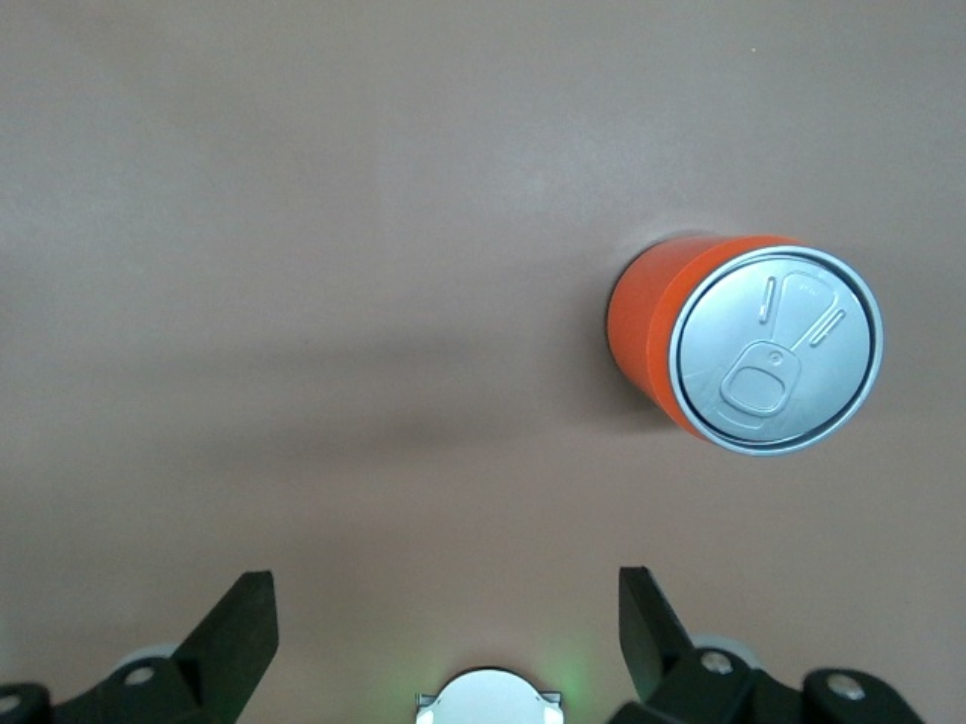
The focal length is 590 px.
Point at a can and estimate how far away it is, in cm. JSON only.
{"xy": [749, 335], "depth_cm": 45.0}
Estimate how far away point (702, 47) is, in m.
0.588
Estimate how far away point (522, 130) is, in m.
0.608
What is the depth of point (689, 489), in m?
0.693
